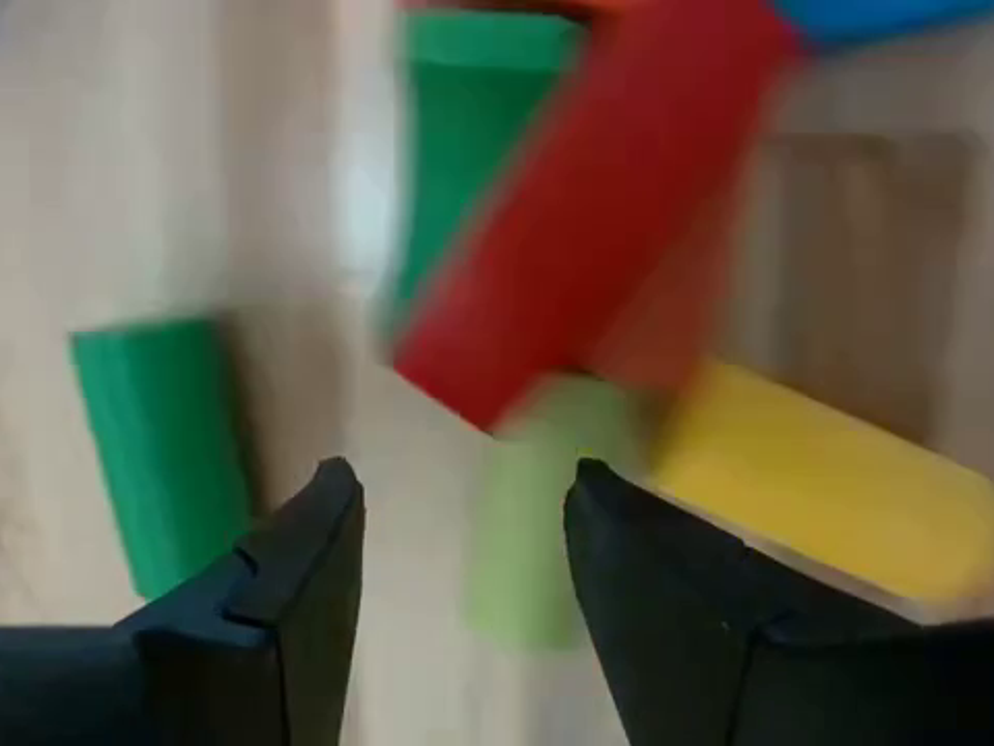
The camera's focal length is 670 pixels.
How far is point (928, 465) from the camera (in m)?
0.127
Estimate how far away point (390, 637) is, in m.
0.173
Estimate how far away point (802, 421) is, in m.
0.127
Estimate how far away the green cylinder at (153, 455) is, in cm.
14.6
